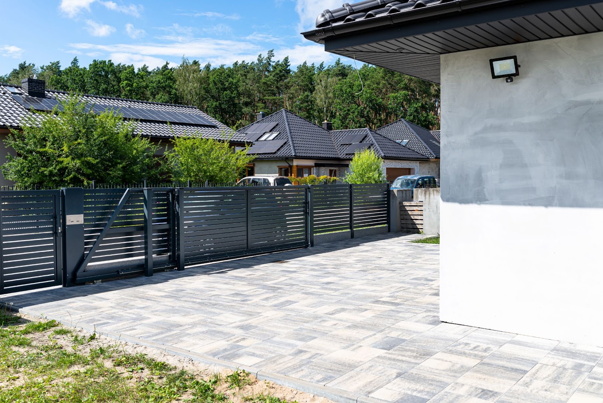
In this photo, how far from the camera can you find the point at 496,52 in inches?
221

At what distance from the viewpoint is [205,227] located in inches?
414

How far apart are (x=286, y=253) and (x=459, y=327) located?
6.55 metres

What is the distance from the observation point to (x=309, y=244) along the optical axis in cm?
1317

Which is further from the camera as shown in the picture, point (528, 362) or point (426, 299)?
point (426, 299)

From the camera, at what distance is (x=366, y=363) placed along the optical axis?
15.4 feet

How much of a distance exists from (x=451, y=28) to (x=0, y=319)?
6267mm

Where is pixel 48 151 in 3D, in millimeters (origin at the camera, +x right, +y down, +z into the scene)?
(-6861, -1346, 13906)

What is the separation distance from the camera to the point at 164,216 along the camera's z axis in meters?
9.87

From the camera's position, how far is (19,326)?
6148 mm

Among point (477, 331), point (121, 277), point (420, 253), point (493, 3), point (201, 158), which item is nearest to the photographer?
point (493, 3)

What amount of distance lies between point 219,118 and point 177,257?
5626 centimetres

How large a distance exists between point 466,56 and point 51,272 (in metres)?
6.94

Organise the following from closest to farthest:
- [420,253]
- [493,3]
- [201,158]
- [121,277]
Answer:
[493,3]
[121,277]
[420,253]
[201,158]

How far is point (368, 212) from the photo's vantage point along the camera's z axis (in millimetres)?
15648

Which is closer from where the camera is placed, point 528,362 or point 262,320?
point 528,362

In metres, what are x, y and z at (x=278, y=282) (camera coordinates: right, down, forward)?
(-0.39, 1.37, 8.72)

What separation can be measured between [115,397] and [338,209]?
35.1ft

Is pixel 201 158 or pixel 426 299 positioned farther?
pixel 201 158

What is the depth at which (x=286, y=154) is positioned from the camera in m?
32.0

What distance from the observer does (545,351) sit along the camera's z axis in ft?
16.5

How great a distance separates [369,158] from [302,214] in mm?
10264

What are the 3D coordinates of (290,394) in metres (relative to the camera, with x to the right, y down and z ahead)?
(-0.09, 1.55, 4.13)
